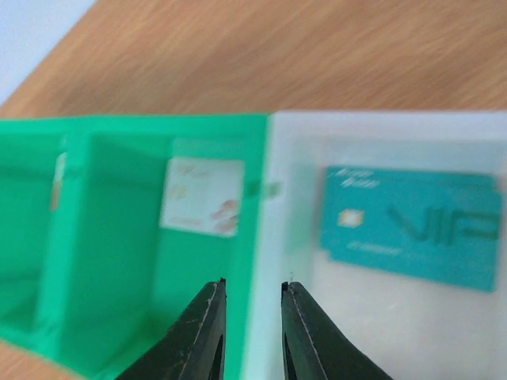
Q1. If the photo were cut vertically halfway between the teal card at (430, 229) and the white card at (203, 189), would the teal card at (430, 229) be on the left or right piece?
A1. right

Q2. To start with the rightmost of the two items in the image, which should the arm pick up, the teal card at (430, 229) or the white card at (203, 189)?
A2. the teal card

